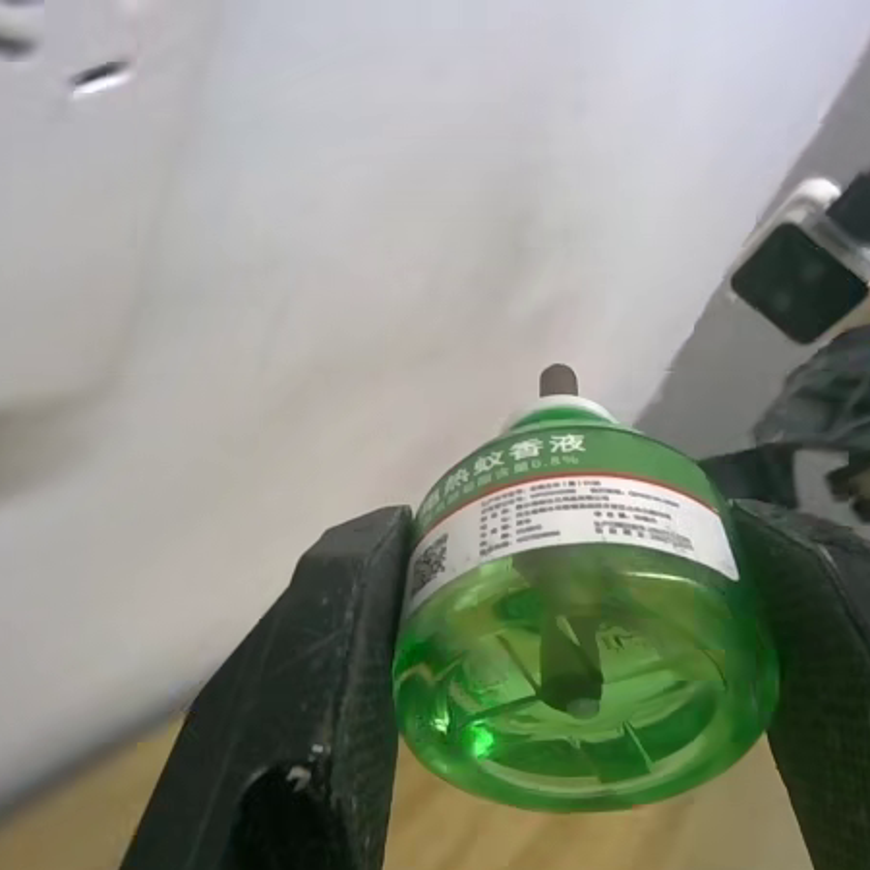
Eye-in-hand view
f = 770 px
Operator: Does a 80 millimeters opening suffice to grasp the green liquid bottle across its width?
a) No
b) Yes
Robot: b) Yes
